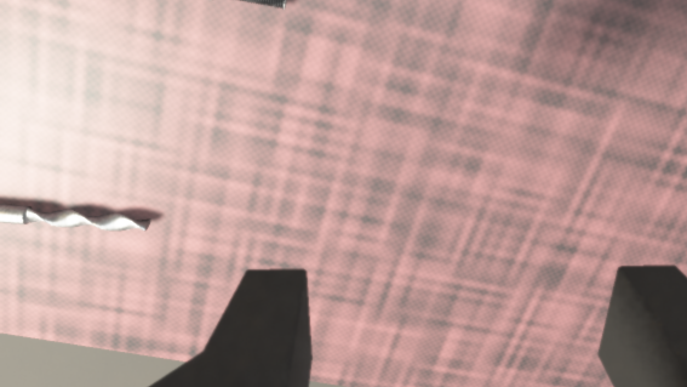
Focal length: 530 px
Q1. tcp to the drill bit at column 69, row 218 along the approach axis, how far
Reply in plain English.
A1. 6.0 cm.

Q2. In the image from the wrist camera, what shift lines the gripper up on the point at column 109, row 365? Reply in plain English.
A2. Move 9.7 cm to the left and 7.8 cm down.

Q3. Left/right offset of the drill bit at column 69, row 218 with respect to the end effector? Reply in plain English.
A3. That's 9.3 cm to the left.

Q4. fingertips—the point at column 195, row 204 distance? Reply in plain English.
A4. roughly 9.1 cm

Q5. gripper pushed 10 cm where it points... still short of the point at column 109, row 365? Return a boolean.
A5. False

